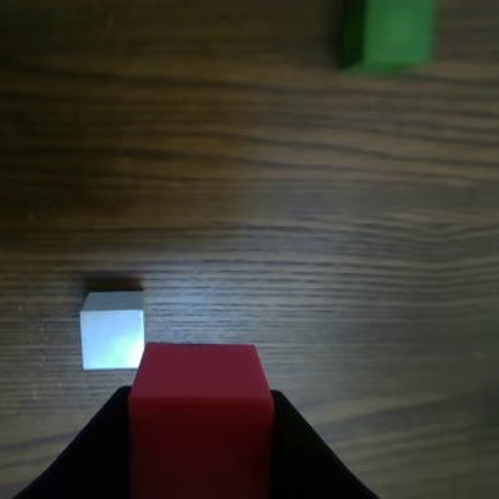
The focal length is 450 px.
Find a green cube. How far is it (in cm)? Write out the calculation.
Location: (387, 25)
Opposite edges: (341, 37), (433, 37)
Apparent span = 433 - 341 = 92 px
Physical span ~ 3.6 cm
Depth = focal length * physical span / apparent span = 450 * 3.6 / 92 = 17.6 cm
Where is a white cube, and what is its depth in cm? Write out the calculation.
Location: (112, 316)
Opposite edges: (81, 330), (143, 330)
Apparent span = 143 - 81 = 62 px
Physical span ~ 2.5 cm
Depth = focal length * physical span / apparent span = 450 * 2.5 / 62 = 18.1 cm
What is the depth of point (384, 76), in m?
0.202
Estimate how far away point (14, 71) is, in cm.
18.7
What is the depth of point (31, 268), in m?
0.202
